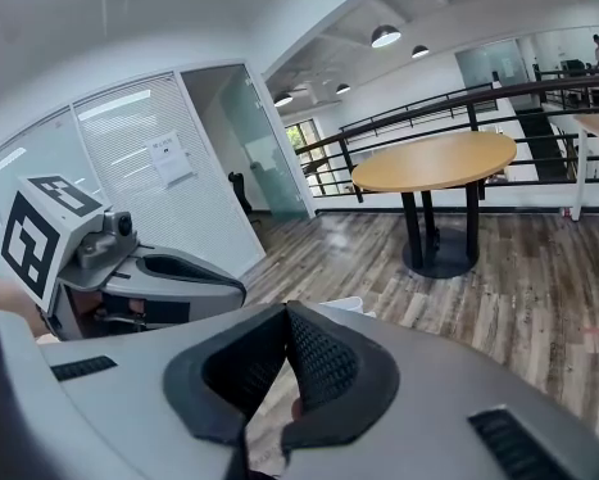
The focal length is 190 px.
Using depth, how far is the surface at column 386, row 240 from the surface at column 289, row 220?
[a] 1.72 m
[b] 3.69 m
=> a
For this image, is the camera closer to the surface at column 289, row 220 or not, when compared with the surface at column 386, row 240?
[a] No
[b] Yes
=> a
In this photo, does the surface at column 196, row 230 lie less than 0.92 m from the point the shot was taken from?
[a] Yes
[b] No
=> b
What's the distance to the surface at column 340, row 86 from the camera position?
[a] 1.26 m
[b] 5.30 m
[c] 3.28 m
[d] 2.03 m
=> b
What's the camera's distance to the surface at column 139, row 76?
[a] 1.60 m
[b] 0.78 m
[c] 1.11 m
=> c
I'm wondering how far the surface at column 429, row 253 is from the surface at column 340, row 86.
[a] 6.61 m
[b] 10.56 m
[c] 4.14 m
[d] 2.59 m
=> a
